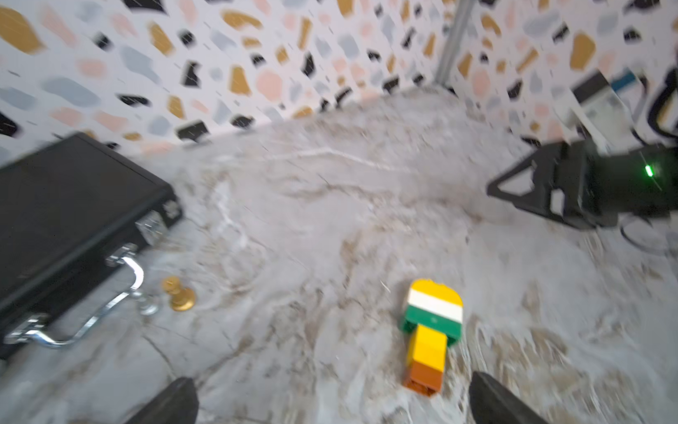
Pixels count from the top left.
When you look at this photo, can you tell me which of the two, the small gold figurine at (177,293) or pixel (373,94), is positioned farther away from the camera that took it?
pixel (373,94)
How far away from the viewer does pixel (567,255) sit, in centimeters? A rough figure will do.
44
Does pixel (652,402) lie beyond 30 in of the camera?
No.
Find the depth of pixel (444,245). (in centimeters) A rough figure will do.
42
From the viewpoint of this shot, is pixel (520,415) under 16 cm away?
Yes.
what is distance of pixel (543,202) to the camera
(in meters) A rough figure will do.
0.29
